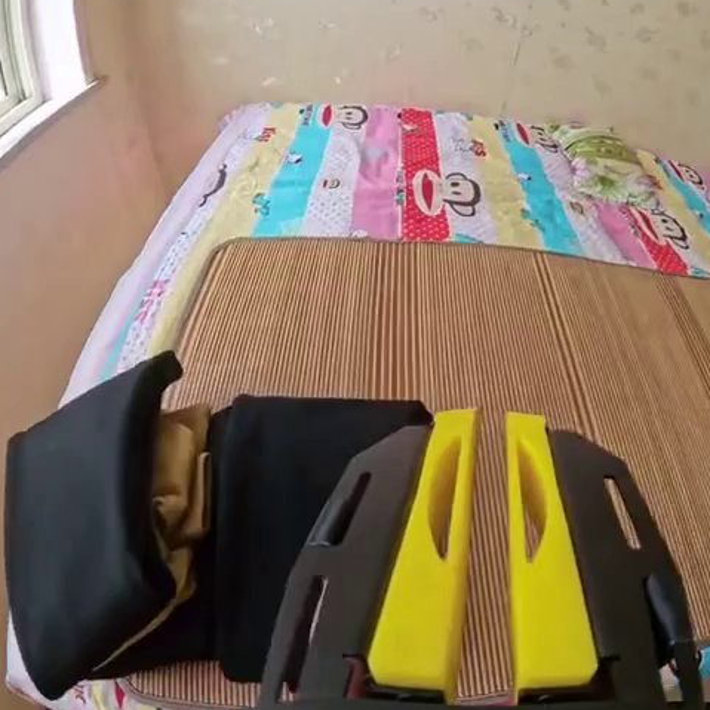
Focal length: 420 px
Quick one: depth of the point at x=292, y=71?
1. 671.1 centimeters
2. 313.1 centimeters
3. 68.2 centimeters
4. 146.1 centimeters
4
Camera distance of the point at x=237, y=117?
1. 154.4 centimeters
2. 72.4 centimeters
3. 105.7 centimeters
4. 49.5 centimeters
1
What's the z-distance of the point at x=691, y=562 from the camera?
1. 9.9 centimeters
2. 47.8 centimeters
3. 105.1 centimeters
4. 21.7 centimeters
2
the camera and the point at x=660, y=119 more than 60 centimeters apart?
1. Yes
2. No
1
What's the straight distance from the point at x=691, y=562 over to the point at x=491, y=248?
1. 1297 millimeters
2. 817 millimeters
2
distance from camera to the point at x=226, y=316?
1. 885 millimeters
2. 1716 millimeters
1
